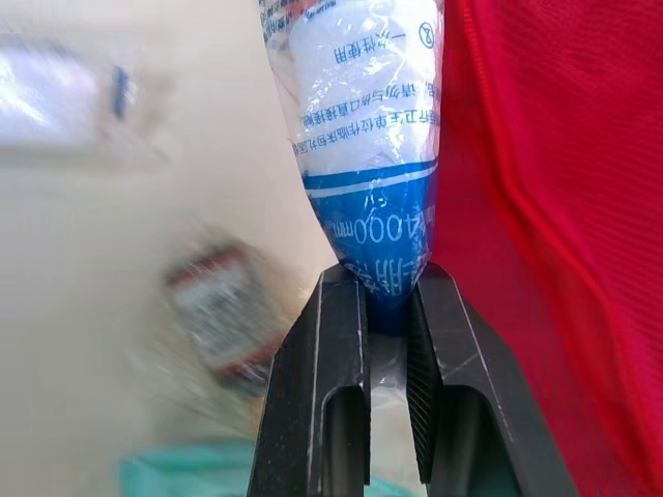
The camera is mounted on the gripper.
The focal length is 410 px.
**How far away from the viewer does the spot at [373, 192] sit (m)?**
Around 0.068 metres.

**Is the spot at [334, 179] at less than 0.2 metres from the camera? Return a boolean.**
true

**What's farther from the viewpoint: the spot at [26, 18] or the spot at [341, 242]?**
The farther one is the spot at [26, 18].

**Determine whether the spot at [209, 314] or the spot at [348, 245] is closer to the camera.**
That would be the spot at [348, 245].

